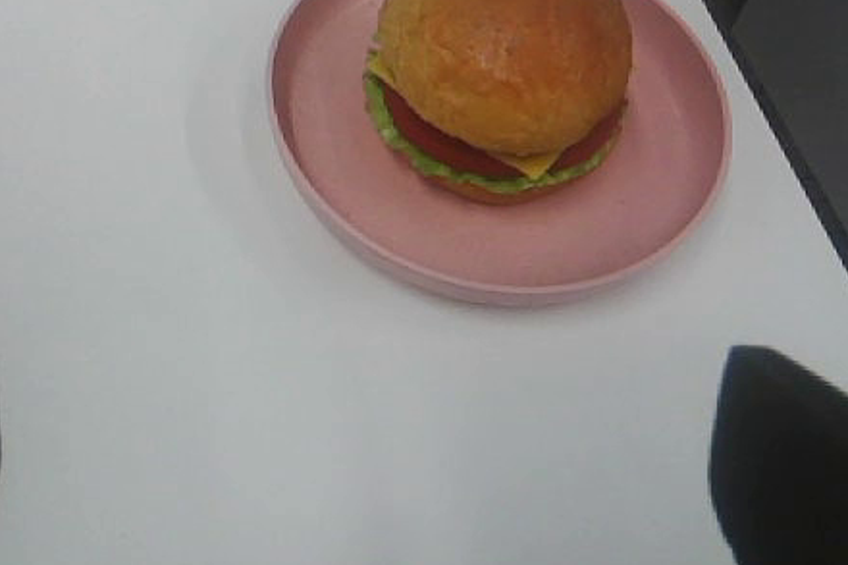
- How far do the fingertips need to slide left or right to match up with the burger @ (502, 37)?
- 5.7 cm right.
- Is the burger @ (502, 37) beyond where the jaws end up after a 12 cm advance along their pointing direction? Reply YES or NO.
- YES.
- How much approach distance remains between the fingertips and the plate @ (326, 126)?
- 30.5 cm.
